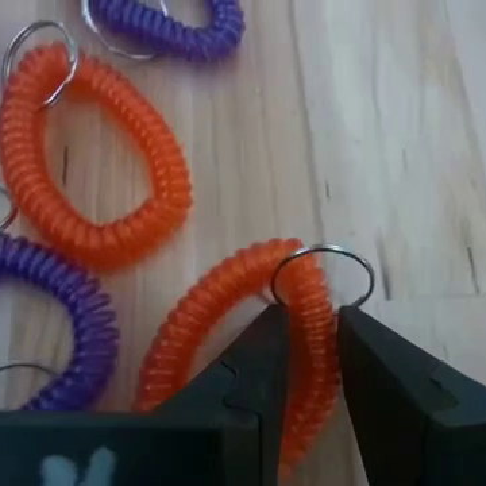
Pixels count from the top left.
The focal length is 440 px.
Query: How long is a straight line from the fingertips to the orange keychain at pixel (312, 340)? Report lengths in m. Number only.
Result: 0.008
